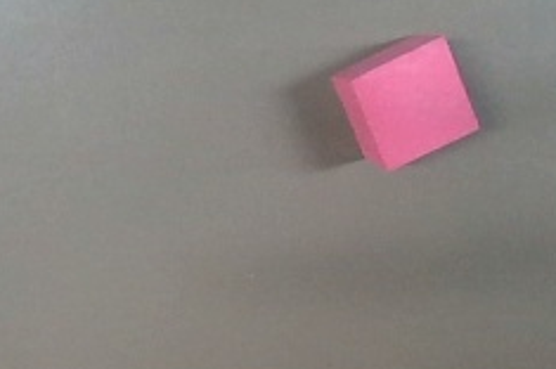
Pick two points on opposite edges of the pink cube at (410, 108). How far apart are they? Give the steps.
True span: about 6.3 cm
Edge pixels: (386, 51), (428, 152)
Apparent span = sqrt((428 - 386)^2 + (152 - 51)^2) = 109 px
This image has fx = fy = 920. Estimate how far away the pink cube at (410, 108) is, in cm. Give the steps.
Depth = focal length * true span / apparent span = 920 * 6.3 / 109 = 53.2 cm
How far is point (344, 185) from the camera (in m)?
0.601
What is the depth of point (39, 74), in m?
0.583
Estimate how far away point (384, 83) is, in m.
0.528
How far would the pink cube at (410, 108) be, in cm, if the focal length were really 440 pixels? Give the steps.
Depth = focal length * true span / apparent span = 440 * 6.3 / 109 = 25.4 cm
